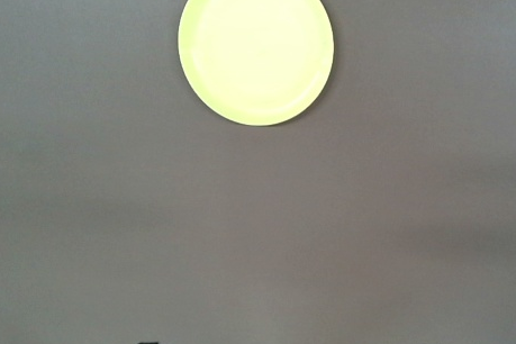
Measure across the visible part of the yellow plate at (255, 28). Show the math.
Actual span ≈ 18.4 cm
Opposite edges: (179, 43), (333, 43)
Span in the image = 333 − 179 = 154 px
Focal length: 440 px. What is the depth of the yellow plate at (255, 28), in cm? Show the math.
Depth = focal length × actual span ÷ span in the image = 440 × 18.4 ÷ 154 = 52.6 cm
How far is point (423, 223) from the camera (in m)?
0.600
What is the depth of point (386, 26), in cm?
51.8
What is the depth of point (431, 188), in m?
0.583
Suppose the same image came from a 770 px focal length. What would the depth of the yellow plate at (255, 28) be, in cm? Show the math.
Depth = focal length × actual span ÷ span in the image = 770 × 18.4 ÷ 154 = 92.0 cm
